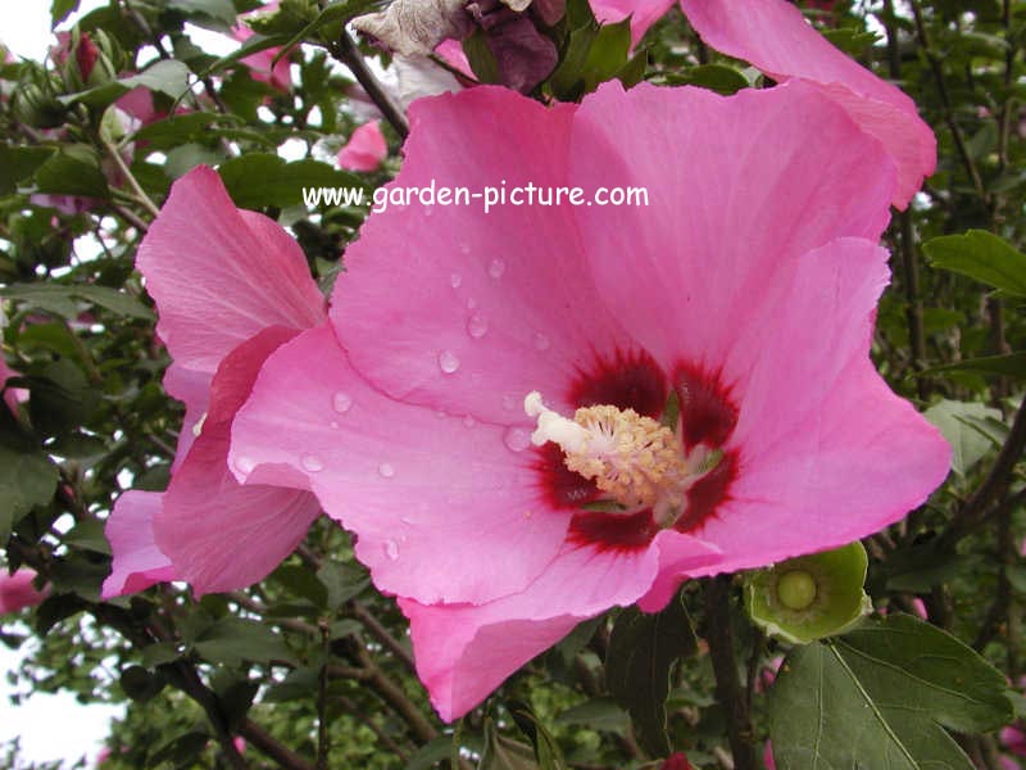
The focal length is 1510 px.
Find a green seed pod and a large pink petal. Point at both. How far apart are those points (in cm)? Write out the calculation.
Green seed pod: pixel (809, 594), depth ~ 21.3 cm
Large pink petal: pixel (398, 478), depth ~ 22.3 cm
Offset in the image plane ~ 6.1 cm
Depth offset = 22.3 - 21.3 = 1.0 cm
Total distance = sqrt(offset in the image plane**2 + depth offset**2) = sqrt(6.1**2 + 1.0**2) = 6.2 cm
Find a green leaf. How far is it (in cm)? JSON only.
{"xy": [648, 666], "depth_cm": 23.3}
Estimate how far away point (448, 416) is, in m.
0.235
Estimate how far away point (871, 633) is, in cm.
23.4
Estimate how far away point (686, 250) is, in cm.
21.9
